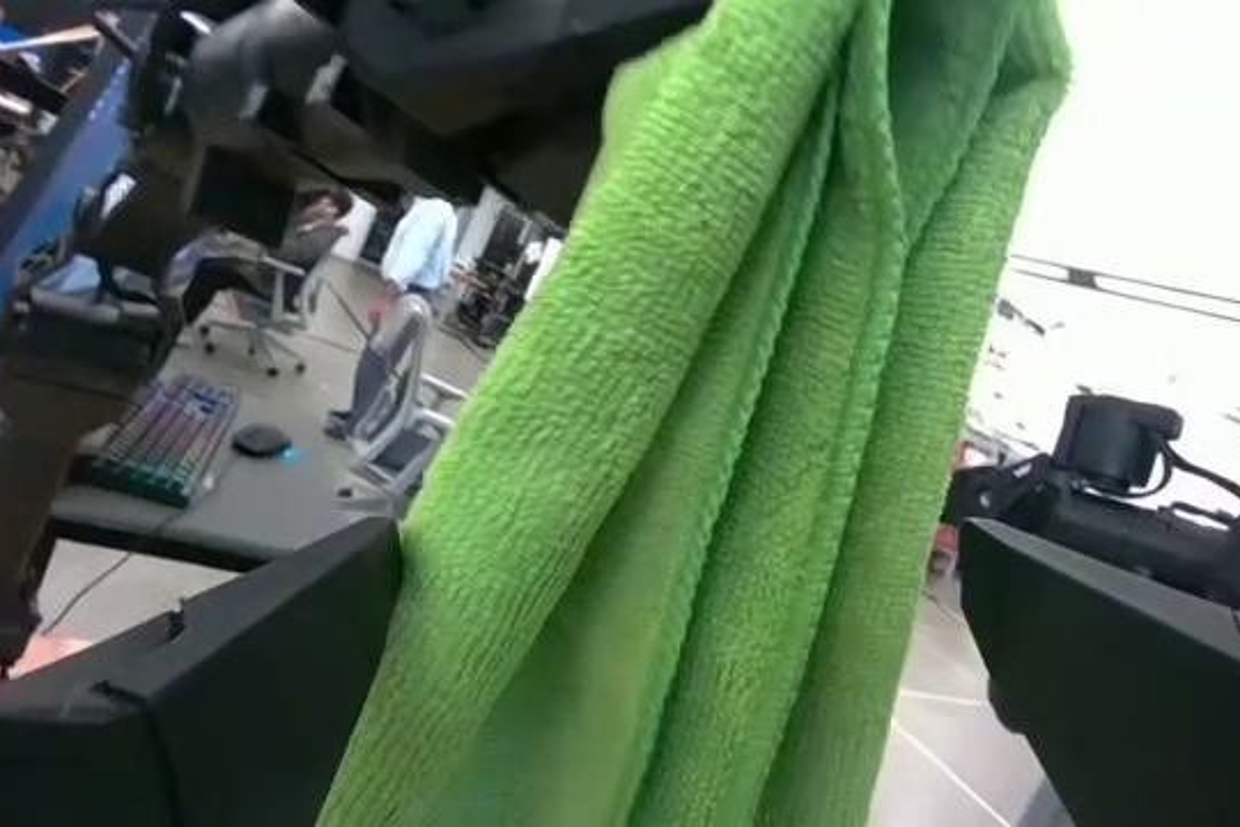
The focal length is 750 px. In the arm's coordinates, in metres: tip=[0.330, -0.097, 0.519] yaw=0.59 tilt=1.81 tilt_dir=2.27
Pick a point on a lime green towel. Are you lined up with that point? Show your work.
Lime green towel: pixel (722, 462)
Spot straight below the gripper: (681, 550)
Offset right in the image ≈ 0.000 m
Offset up in the image ≈ 0.002 m
Image right, in the arm's axes = (cos(yaw), sin(yaw)) = (cos(0.59), sin(0.59)) = (0.831, 0.556)
Image up, in the arm's axes = (-sin(yaw), cos(yaw)) = (-0.556, 0.831)
Move = offset right * image right + offset up * image up = 0.000 * (0.831, 0.556) + 0.002 * (-0.556, 0.831) = (-0.001, 0.002) m
Goal = tip + move = (0.330, -0.097) + (-0.001, 0.002) = (0.329, -0.095) m
Length of the move = sqrt((-0.001)^2 + 0.002^2) = 0.002 m
Lined up (within 0.02 m)? 0.002 < 0.02, so yes
